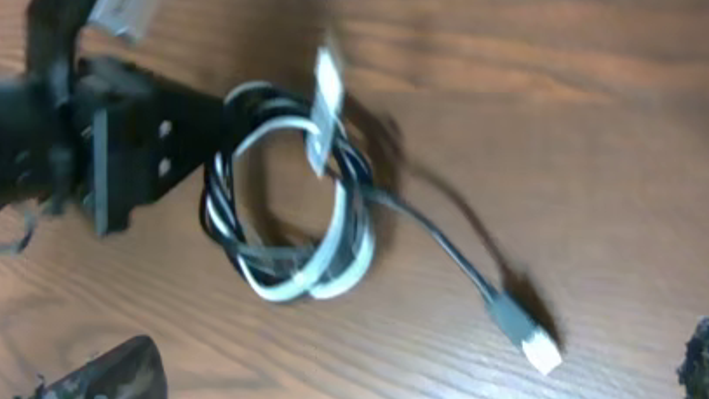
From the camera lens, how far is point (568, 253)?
25.9 centimetres

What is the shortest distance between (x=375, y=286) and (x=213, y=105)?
133 mm

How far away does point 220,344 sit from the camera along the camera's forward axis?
0.372 m

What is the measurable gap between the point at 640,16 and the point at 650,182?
8.0 centimetres

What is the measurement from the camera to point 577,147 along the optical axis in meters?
0.262

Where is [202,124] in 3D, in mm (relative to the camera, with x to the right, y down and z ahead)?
(-80, -40, 311)

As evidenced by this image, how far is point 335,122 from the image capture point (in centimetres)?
32.3

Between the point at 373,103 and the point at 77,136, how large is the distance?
0.501 feet

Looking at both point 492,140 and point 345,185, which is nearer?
point 492,140

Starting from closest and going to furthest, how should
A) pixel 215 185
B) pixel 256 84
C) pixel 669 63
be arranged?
pixel 669 63 → pixel 215 185 → pixel 256 84

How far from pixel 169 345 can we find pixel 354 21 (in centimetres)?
24.7

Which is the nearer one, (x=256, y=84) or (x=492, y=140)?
(x=492, y=140)

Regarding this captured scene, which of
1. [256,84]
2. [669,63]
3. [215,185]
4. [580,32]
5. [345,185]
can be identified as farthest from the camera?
[256,84]

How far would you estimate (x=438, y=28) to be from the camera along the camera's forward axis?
313 mm

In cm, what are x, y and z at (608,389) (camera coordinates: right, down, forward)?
(11.3, 8.4, 24.2)

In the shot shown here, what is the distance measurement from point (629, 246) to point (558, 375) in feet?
0.222

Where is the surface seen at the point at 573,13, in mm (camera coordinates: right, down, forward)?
(110, -93, 271)

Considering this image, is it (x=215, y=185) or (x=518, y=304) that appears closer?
(x=518, y=304)

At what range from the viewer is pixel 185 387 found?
1.258 ft

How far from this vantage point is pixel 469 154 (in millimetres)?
293

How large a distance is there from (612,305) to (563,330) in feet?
0.082

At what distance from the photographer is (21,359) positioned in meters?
0.489

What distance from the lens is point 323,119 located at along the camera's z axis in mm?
322
